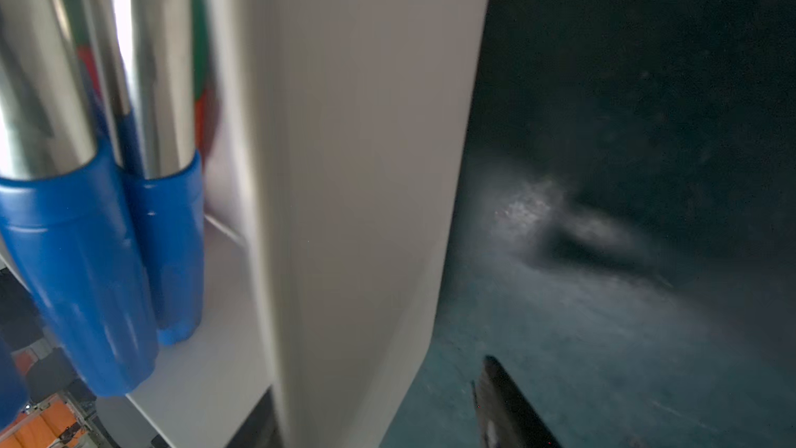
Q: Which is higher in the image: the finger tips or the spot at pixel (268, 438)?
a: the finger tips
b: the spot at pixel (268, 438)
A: a
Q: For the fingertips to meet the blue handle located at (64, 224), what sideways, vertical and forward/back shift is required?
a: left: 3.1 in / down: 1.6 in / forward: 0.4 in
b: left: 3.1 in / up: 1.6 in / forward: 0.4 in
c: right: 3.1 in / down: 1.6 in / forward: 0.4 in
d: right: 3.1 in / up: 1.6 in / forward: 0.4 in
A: b
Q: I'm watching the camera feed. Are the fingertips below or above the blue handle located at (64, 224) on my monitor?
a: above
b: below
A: b
